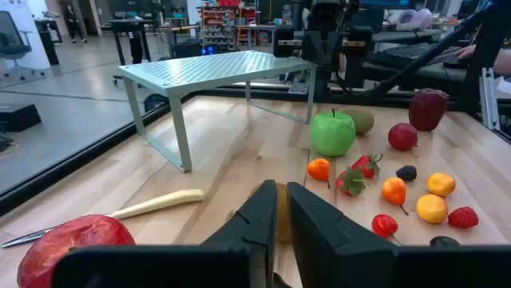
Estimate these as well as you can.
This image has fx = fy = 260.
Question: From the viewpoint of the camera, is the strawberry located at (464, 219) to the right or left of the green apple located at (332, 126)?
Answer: right

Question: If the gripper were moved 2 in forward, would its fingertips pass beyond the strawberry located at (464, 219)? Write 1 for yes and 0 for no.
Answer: 0

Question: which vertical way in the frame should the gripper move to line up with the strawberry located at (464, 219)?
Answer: down

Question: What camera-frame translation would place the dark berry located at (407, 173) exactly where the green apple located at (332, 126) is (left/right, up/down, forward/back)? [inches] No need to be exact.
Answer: 3 in to the left, 2 in up, 2 in forward

